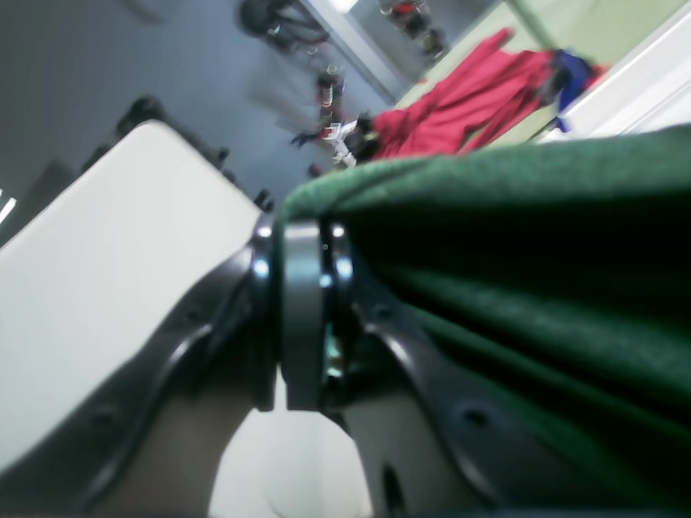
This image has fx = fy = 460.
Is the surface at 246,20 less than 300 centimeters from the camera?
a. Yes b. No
a
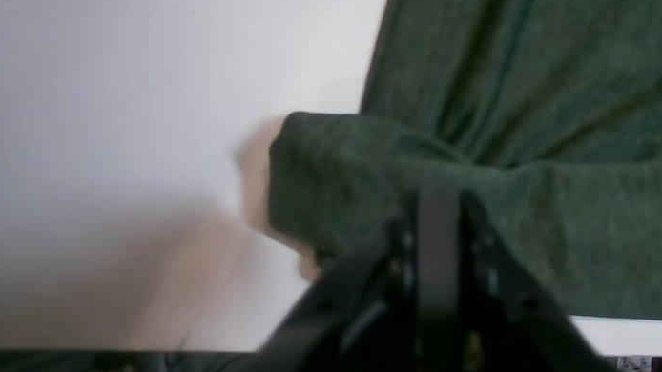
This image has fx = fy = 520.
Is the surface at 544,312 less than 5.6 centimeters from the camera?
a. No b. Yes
a
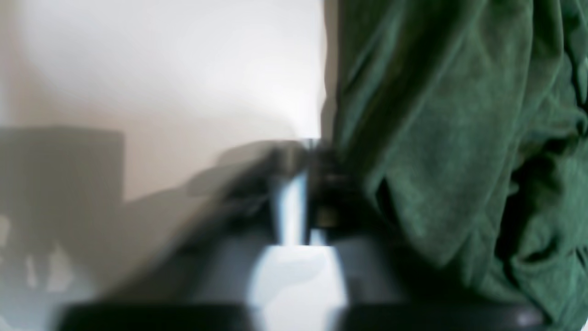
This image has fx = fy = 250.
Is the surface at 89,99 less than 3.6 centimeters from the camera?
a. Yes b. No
b
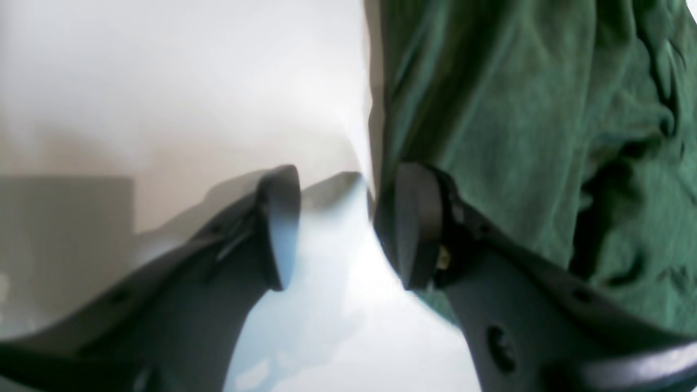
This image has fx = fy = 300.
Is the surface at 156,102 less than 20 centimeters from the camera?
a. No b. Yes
b
